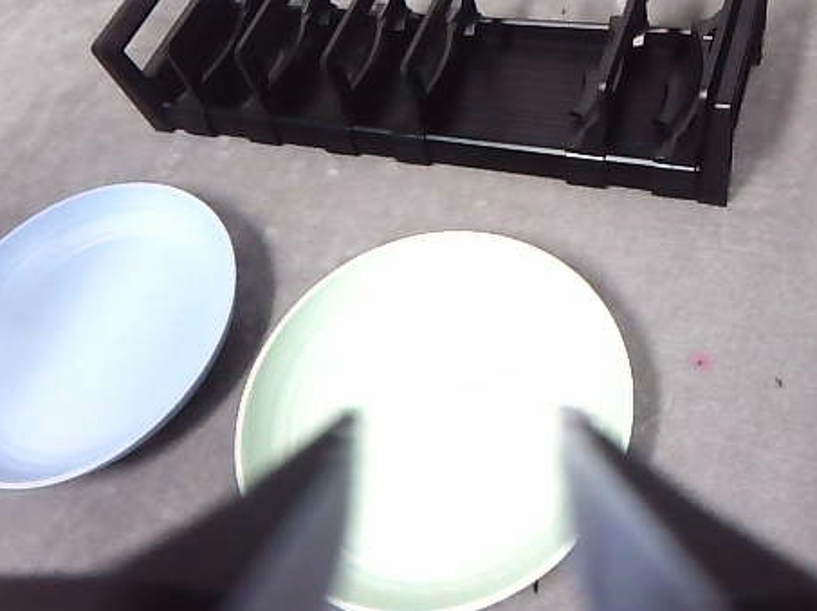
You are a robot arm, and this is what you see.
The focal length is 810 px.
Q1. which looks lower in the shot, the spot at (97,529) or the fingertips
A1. The spot at (97,529).

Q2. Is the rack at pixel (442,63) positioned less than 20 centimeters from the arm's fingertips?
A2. No.

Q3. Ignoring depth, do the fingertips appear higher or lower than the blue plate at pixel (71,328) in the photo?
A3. Lower.

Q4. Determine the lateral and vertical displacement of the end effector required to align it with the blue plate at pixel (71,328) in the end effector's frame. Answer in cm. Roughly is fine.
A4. left: 25 / down: 15

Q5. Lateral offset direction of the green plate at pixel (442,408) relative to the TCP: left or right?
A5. left

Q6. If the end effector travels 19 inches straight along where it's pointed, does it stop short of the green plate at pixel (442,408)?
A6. No.

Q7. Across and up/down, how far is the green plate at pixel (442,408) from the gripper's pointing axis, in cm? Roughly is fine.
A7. left: 1 / down: 15

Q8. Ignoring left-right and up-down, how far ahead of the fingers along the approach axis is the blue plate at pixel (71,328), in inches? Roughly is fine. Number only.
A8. 14

